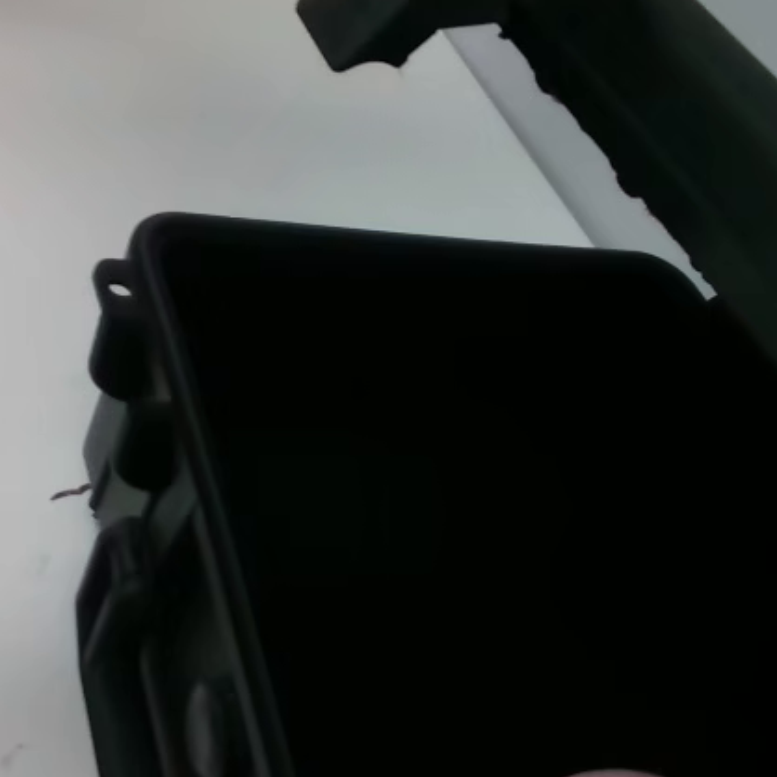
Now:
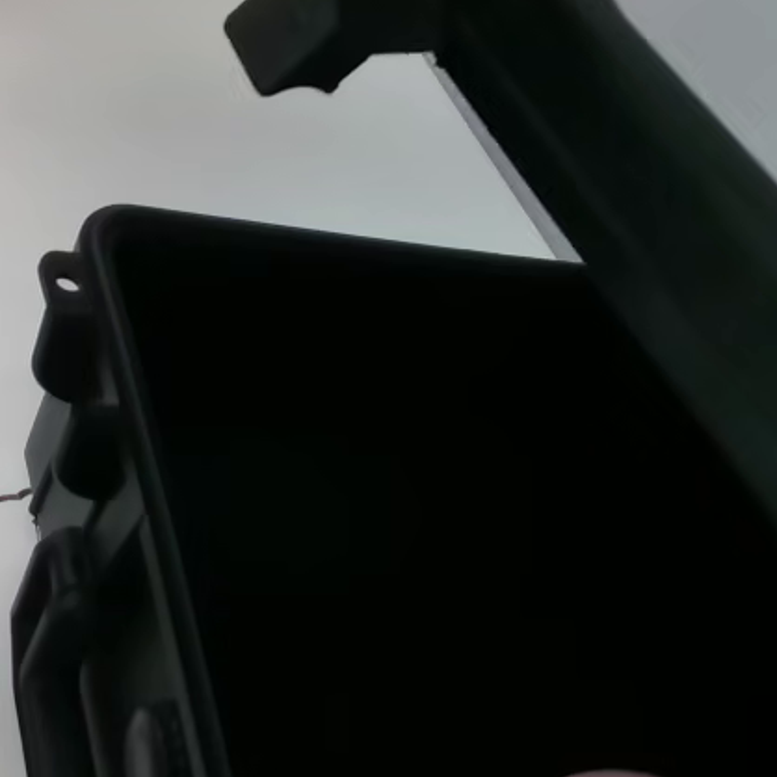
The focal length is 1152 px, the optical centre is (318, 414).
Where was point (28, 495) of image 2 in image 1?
[88, 490]
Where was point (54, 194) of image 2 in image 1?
[102, 201]
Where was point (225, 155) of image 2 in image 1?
[265, 156]
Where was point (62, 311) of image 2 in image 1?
[115, 315]
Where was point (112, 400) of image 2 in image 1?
[164, 397]
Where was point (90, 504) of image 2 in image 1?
[146, 496]
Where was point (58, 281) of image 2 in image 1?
[111, 287]
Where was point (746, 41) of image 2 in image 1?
[775, 25]
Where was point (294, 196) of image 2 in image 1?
[333, 194]
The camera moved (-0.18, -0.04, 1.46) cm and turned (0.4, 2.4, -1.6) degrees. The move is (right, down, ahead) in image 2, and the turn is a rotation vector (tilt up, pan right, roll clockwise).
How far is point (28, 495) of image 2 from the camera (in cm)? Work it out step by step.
Same point in image 1: (88, 490)
Lens distortion: small
With the camera's turn undone = (88, 490) rotated by (-0.4, -2.4, 1.6) degrees = (35, 492)
Shift in x = 35 - 28 = 7 px, too small to triangulate
Depth ≈ 36.4 cm
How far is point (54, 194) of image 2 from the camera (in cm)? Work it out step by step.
Same point in image 1: (102, 201)
Lens distortion: small
With the camera's turn undone = (102, 201) rotated by (-0.4, -2.4, 1.6) degrees = (58, 201)
Shift in y = 201 - 194 = 7 px, too small to triangulate
Depth ≈ 46.7 cm
